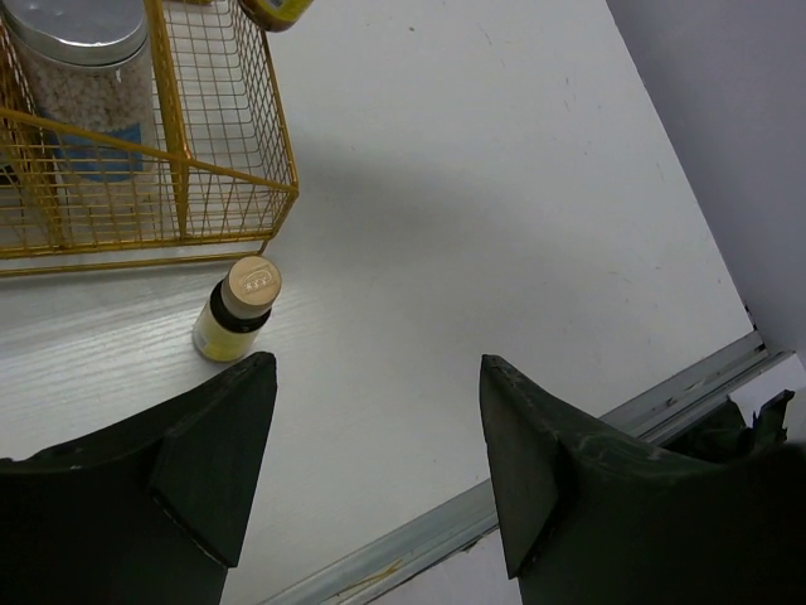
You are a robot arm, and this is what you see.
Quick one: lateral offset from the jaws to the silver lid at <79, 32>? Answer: Left by 0.134 m.
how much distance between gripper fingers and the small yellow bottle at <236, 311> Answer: 0.145 m.
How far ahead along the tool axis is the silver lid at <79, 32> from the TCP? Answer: 0.148 m.
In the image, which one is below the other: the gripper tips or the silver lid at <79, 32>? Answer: The gripper tips.
